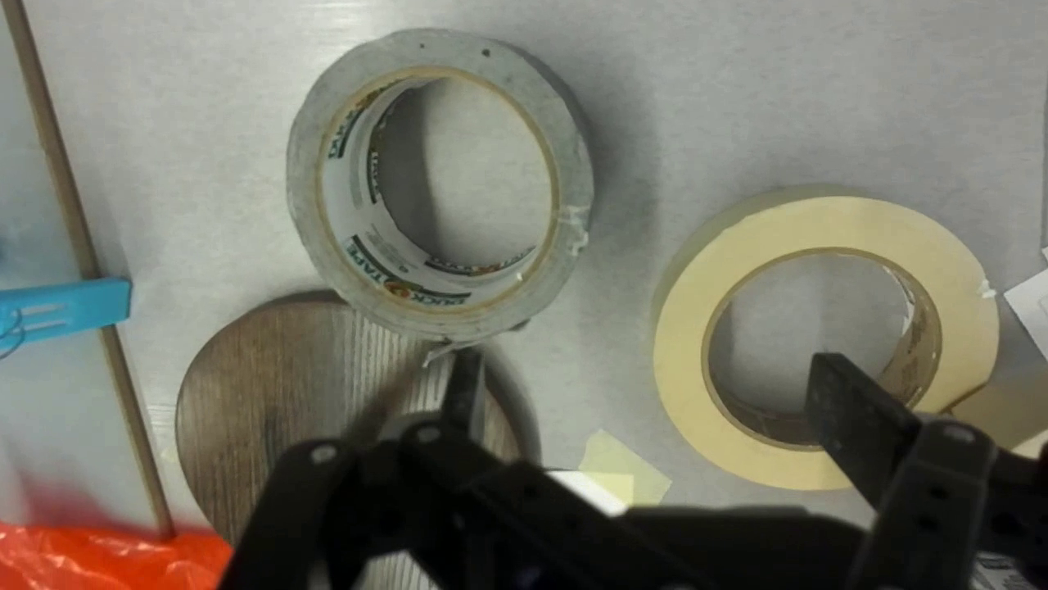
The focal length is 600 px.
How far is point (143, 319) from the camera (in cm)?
28.7
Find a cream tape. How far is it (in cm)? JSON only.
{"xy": [435, 300], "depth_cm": 21.2}
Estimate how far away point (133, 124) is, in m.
0.25
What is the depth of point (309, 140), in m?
0.19
